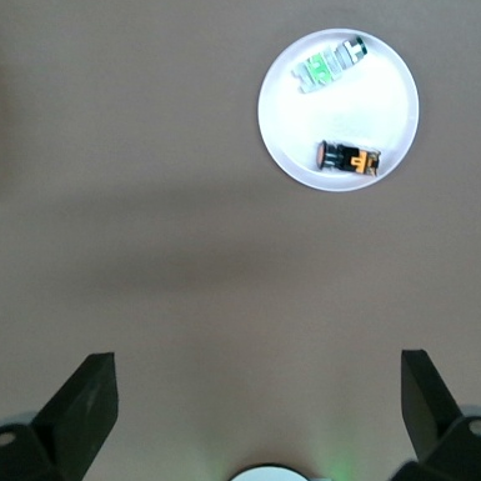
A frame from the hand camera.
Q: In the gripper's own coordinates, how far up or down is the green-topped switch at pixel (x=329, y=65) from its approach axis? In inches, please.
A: 5.8 in up
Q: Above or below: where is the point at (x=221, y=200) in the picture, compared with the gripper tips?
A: above
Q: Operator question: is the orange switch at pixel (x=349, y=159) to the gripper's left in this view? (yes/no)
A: no
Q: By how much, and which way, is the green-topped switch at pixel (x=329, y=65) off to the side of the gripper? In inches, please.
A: 2.3 in to the right
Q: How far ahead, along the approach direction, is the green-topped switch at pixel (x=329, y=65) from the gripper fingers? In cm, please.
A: roughly 39.2 cm
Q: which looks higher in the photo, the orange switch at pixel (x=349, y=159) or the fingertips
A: the orange switch at pixel (x=349, y=159)
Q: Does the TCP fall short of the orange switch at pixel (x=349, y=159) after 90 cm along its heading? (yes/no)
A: no
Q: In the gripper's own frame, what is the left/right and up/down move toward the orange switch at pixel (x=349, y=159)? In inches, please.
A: 3.2 in to the right / 1.7 in up
